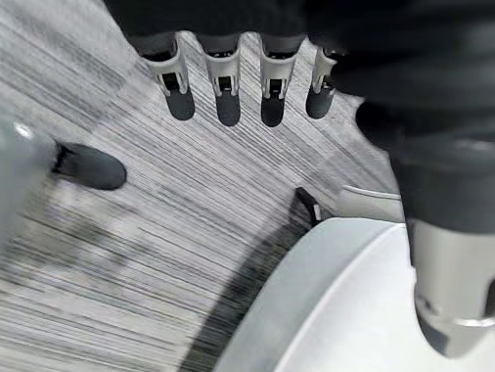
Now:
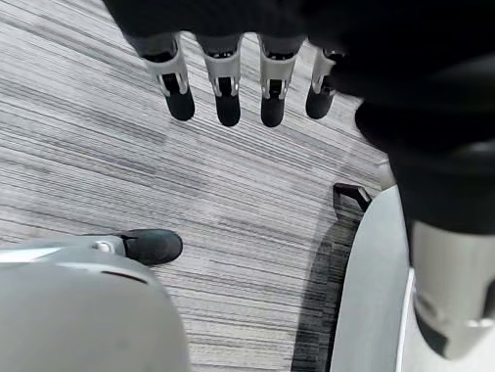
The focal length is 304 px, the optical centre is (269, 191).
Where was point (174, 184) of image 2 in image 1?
[119, 137]
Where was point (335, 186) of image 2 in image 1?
[297, 190]
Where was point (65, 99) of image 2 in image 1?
out of view
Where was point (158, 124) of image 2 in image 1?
[119, 63]
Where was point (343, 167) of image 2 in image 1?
[314, 173]
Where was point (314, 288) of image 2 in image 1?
[239, 281]
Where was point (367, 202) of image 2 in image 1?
[317, 220]
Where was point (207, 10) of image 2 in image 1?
on the gripper
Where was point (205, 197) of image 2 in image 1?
[152, 161]
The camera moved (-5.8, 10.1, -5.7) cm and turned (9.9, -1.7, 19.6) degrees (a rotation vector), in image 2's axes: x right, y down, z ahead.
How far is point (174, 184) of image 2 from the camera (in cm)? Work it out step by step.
Match in image 1: (119, 137)
Lens distortion: small
Corrected for the turn = (119, 137) rotated by (-9.9, 1.7, -19.6) degrees = (130, 240)
Parallax in y = 240 - 184 = 56 px
Pixels from centre = 240 - 191 = 49 px
Depth = (focal length * move down - pixels from centre * move ahead) / parallax = (304 * 10.1 - 49 * (-5.7)) / 56 = (3070.4 - (-279.3)) / 56 = 3349.7 / 56 = 59.8 cm
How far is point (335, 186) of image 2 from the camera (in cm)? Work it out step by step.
Match in image 1: (297, 190)
Lens distortion: small
Corrected for the turn = (297, 190) rotated by (-9.9, 1.7, -19.6) degrees = (313, 231)
Parallax in y = 231 - 186 = 45 px
Pixels from centre = 231 - 191 = 40 px
Depth = (focal length * move down - pixels from centre * move ahead) / parallax = (304 * 10.1 - 40 * (-5.7)) / 45 = (3070.4 - (-228)) / 45 = 3298.4 / 45 = 73.3 cm
